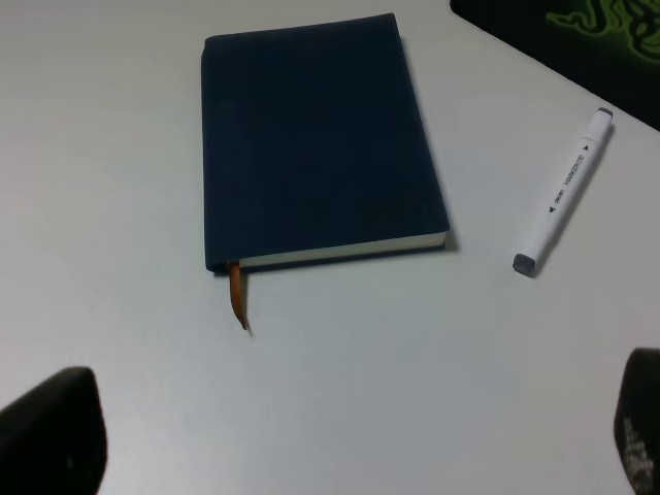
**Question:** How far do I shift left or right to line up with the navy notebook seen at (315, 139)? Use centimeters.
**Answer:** left: 1.6

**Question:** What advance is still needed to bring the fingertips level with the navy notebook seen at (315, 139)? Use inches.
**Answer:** 13.1

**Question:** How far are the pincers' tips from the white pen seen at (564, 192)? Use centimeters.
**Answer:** 34.0

